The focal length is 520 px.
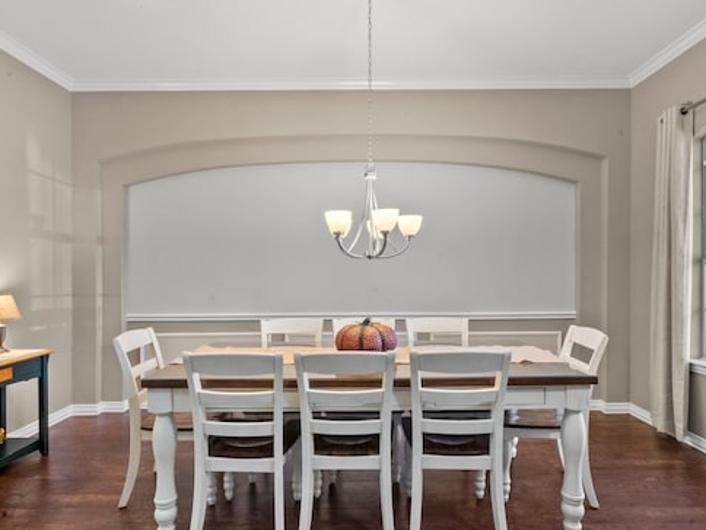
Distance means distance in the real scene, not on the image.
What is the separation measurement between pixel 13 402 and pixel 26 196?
1.57 m

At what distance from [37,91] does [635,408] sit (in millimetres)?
5620

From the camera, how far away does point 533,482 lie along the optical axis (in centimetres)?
310

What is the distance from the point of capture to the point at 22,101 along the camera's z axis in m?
4.04

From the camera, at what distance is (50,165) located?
4374mm

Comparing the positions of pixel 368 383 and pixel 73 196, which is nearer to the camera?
pixel 368 383

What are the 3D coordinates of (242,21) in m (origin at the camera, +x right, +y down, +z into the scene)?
(-0.74, -1.64, 3.48)

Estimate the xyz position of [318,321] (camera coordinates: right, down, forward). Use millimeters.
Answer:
(-239, 401, 3645)

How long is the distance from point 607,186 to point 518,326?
1.48 metres

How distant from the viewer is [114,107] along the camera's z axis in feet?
15.3

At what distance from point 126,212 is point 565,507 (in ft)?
13.8

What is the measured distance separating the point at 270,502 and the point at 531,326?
9.41 ft

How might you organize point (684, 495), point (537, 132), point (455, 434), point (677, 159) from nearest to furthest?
point (455, 434) < point (684, 495) < point (677, 159) < point (537, 132)

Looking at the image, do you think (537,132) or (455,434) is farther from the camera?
(537,132)

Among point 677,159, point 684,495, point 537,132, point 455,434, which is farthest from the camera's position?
point 537,132

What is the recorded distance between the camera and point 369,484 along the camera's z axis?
3060 millimetres

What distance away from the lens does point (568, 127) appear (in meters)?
4.54

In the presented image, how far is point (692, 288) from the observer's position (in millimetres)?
3673

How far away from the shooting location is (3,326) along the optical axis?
3.55 m

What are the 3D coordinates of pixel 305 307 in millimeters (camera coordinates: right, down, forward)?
(-432, 389, 4758)

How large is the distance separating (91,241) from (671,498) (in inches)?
187

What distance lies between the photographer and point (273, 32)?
144 inches

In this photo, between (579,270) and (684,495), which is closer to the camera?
(684,495)
